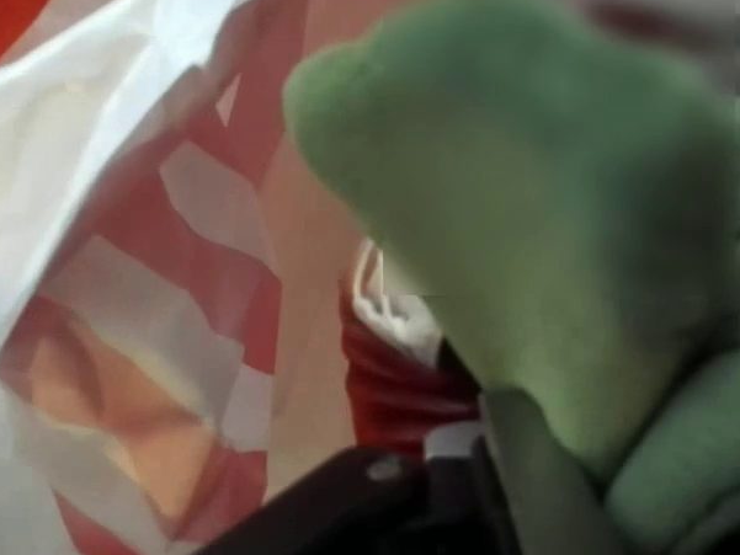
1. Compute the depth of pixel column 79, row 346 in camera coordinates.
Approx. 16.9 cm
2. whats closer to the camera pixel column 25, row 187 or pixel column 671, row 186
Pixel column 671, row 186
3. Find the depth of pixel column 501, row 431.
Approx. 11.5 cm
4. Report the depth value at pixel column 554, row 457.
Approx. 11.1 cm
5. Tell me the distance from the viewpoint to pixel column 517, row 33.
Approx. 10.3 cm
